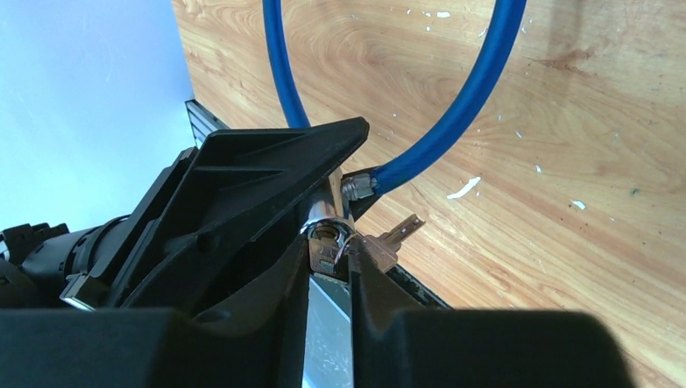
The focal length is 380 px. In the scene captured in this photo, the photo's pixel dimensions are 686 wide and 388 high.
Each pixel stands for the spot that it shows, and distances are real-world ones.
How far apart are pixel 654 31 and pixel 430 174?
0.479 feet

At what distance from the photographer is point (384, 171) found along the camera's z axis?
0.169 m

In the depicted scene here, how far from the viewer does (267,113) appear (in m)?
0.447

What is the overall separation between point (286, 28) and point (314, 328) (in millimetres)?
453

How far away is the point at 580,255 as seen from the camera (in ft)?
0.649

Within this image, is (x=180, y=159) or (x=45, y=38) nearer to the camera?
(x=180, y=159)

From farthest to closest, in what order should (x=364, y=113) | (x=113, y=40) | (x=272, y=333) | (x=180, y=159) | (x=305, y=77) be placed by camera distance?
(x=113, y=40) > (x=305, y=77) > (x=364, y=113) > (x=180, y=159) > (x=272, y=333)

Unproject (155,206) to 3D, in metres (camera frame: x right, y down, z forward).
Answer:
(-0.084, 0.005, 0.169)

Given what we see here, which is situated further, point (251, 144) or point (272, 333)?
point (251, 144)

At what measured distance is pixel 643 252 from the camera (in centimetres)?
17.2

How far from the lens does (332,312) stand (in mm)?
512

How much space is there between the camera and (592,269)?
0.195 m

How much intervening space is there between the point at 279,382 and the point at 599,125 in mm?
175

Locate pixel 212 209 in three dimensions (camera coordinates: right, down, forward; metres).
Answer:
(-0.058, 0.007, 0.168)

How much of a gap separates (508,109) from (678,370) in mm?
152

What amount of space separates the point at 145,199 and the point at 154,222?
2.3cm

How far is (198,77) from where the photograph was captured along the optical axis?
1.990 feet

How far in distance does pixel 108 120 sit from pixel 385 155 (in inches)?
22.33

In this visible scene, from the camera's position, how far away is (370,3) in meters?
0.252

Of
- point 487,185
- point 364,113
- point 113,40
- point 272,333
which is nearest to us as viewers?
point 272,333

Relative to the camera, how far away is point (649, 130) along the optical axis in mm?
153

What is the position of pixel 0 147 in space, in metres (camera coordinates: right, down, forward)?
(-0.522, -0.071, 0.576)
